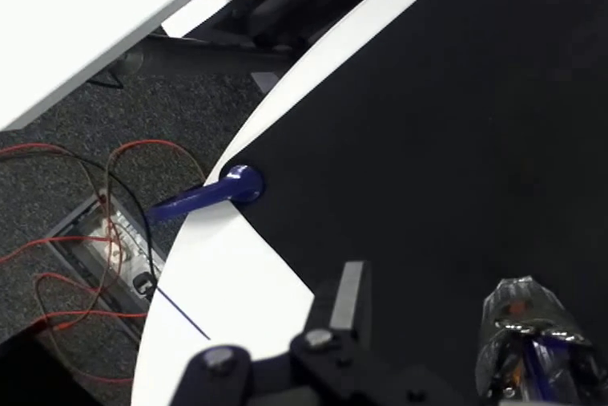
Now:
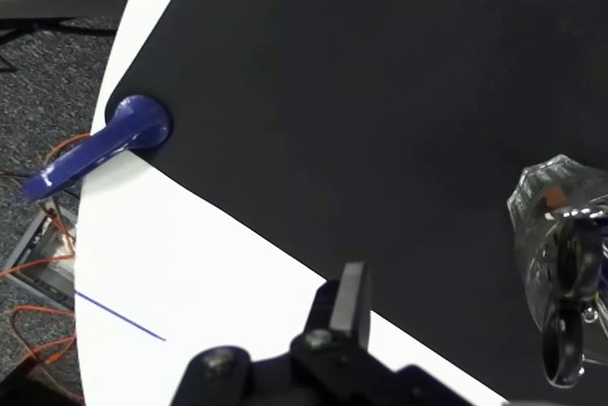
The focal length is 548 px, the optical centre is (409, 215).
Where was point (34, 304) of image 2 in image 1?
[61, 273]
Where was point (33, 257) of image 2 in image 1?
[72, 232]
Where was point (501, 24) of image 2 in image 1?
[506, 179]
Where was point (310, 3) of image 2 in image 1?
[380, 135]
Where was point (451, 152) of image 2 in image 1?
[452, 255]
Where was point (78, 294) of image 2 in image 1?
[159, 290]
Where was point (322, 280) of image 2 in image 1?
hidden
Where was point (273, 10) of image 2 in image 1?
[354, 134]
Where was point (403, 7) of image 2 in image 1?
[442, 152]
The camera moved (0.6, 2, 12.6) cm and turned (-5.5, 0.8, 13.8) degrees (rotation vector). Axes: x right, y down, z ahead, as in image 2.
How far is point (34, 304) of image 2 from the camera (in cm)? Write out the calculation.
Match in image 1: (61, 273)
Lens distortion: small
Without the rotation = (61, 273) rotated by (5.5, -0.8, -13.8) degrees = (72, 303)
Shift in x = 72 - 34 = 38 px
Pixels from centre = 72 - 409 = -337 px
Depth = (focal length * move right - pixels from centre * move ahead) / shift = (548 * 0.6 - (-337) * 12.6) / 38 = (328.8 - (-4246.2)) / 38 = 4575 / 38 = 120.4 cm
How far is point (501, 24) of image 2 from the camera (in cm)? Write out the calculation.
Match in image 1: (506, 179)
Lens distortion: small
Without the rotation = (506, 179) rotated by (5.5, -0.8, -13.8) degrees = (482, 105)
Shift in y = 105 - 24 = 81 px
Pixels from centre = 105 - 215 = -110 px
Depth = (focal length * move down - pixels from centre * move ahead) / shift = (548 * 2 - (-110) * 12.6) / 81 = (1096 - (-1386)) / 81 = 2482 / 81 = 30.6 cm
